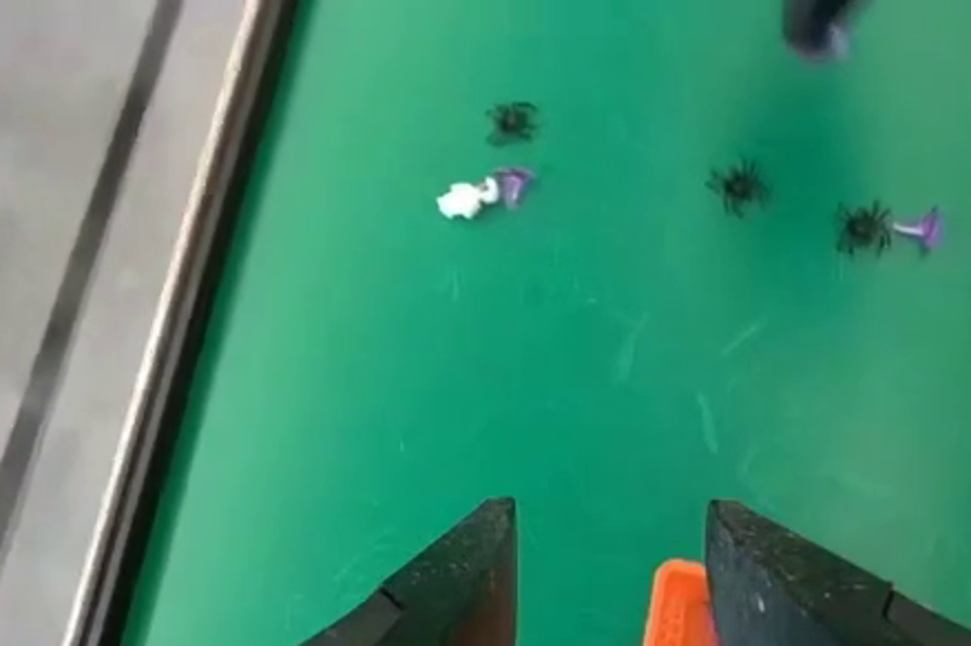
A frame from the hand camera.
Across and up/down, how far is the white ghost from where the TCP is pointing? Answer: Translate 2.5 inches to the left and 0.9 inches up.
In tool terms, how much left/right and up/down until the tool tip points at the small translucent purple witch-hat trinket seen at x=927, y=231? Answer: Needs 7.3 inches to the right and 0.6 inches up to point at the small translucent purple witch-hat trinket seen at x=927, y=231.
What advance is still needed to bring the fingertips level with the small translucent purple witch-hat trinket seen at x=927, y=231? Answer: Approx. 11.0 inches.
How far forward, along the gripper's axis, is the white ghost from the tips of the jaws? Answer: 13.5 inches from the fingertips.
